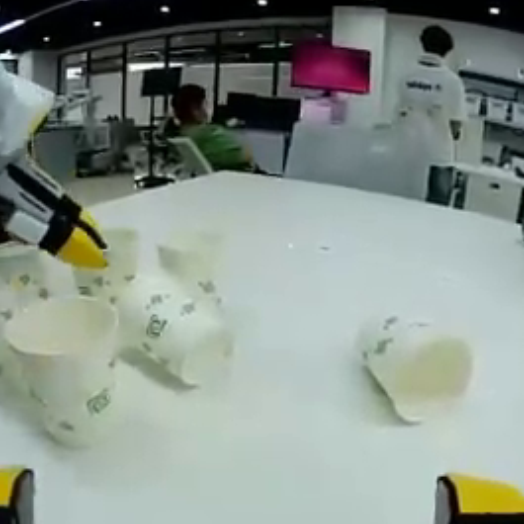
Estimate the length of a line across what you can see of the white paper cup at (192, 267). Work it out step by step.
Physical size ≈ 4.9 cm
Endpoints: (162, 267), (215, 268)
Size in the image = √((215 - 162)² + (268 - 267)²) = 53 px
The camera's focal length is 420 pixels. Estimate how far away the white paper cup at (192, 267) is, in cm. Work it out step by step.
Depth = focal length × physical size / size in the image = 420 × 4.9 / 53 = 38.8 cm
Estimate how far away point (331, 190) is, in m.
1.149
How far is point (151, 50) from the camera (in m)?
5.093
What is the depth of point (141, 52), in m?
5.097
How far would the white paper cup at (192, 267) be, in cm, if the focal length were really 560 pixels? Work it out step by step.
Depth = focal length × physical size / size in the image = 560 × 4.9 / 53 = 51.8 cm
